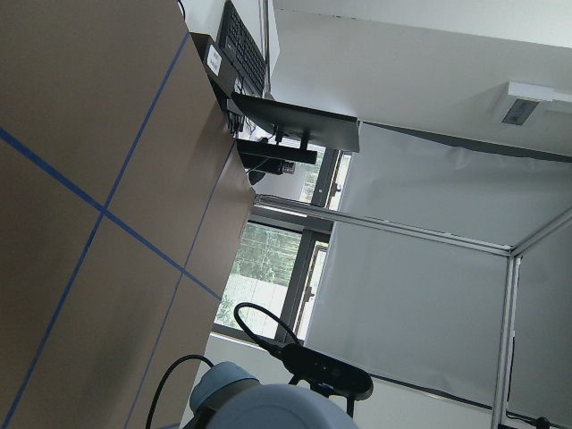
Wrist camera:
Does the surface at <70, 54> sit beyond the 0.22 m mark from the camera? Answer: Yes
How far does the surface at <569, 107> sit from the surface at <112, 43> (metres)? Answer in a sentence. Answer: In the real scene, the surface at <112, 43> and the surface at <569, 107> are separated by 2.626 m, point to point.
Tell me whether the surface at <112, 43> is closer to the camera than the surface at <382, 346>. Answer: Yes
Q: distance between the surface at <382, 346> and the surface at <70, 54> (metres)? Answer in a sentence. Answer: The actual distance between the surface at <382, 346> and the surface at <70, 54> is close to 2.287 m.
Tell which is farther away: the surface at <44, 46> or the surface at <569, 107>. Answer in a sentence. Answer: Depth comparison of the surface at <44, 46> and the surface at <569, 107>: the farther is the surface at <569, 107>.
